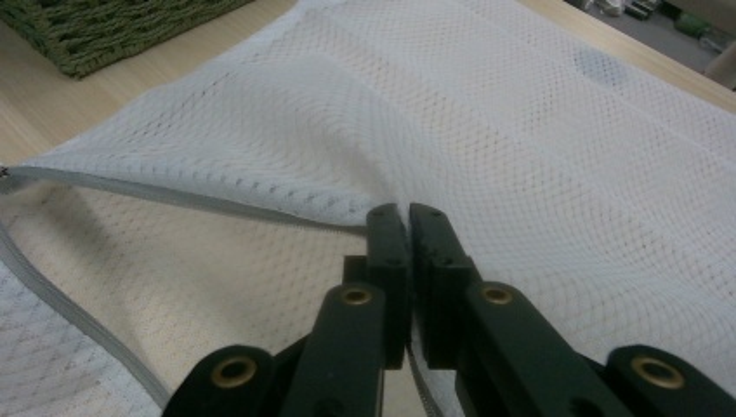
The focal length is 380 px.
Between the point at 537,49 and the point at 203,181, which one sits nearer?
the point at 203,181

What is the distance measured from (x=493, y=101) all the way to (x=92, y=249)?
26.1 cm

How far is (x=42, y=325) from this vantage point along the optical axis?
0.156 meters

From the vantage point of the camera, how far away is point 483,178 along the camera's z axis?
0.790 ft

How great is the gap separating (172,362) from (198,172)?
8.0cm

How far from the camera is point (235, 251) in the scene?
7.09 inches

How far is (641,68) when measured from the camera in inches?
13.53

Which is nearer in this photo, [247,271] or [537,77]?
[247,271]

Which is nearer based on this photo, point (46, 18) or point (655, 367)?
point (655, 367)

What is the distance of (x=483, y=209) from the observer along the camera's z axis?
22.4 centimetres

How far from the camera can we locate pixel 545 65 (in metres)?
0.309

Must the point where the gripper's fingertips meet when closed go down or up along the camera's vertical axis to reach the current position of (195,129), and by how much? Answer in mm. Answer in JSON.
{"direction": "up", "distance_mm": 48}

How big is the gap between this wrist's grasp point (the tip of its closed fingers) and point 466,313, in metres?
0.046

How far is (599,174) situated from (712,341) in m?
0.113

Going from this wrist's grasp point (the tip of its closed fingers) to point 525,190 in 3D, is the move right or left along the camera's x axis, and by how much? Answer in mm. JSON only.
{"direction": "right", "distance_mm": 93}

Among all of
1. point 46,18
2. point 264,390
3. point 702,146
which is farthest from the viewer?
point 702,146

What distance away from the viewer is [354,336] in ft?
0.196

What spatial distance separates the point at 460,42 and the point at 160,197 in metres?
0.254

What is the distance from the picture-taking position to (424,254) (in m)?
0.083

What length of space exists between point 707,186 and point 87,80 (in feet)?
1.379

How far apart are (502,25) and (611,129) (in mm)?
133

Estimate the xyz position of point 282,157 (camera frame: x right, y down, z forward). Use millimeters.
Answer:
(-41, -25, 184)

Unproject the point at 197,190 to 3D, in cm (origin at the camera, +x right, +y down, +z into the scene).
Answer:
(-7.1, -0.7, 15.6)

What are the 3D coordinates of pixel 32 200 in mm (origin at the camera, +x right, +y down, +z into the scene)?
(-162, -4, 181)

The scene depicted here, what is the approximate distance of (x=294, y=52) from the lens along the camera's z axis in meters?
0.257

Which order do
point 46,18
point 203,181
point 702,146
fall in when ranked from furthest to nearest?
point 702,146 > point 46,18 > point 203,181

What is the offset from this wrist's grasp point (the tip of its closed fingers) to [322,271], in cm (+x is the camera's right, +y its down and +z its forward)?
(-3.0, 2.4, 6.8)
